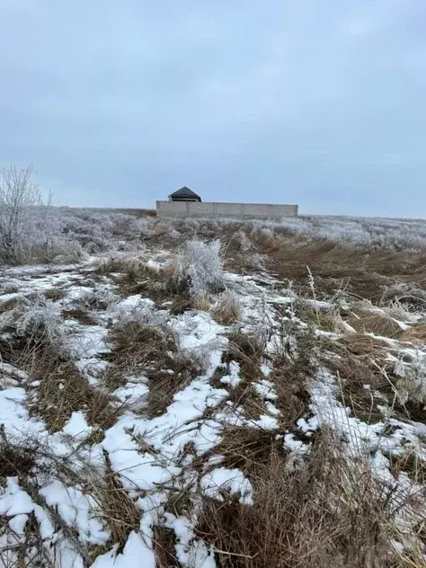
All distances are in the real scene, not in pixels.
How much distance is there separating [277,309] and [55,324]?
253cm

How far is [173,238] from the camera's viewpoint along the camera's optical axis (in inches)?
488

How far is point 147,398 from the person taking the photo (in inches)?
86.4

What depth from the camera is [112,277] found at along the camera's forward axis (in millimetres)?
5533

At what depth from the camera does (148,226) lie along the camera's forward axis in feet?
57.0

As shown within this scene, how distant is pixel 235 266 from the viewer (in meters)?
7.18

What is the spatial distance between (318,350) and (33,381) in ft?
7.76

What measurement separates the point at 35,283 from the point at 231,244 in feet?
23.8

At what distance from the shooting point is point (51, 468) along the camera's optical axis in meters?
1.57

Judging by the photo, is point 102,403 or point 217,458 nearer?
point 217,458

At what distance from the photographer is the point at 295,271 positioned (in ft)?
22.6

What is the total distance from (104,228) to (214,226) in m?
5.92

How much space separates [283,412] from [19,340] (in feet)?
8.00

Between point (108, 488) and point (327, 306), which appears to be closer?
point (108, 488)

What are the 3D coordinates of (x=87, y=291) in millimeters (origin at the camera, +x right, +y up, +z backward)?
(-1771, -122, -4514)

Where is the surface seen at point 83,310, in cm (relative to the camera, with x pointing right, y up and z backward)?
(-154, -33, -376)

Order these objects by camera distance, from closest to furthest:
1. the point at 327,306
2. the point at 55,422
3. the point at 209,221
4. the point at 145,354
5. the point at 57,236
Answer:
the point at 55,422 < the point at 145,354 < the point at 327,306 < the point at 57,236 < the point at 209,221

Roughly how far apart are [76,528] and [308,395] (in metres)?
1.57

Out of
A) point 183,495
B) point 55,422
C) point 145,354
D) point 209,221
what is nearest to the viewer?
point 183,495

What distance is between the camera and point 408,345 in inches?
115

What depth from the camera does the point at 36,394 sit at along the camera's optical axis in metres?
2.20

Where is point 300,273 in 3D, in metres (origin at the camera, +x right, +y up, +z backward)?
(1.92, 0.21, -6.69)
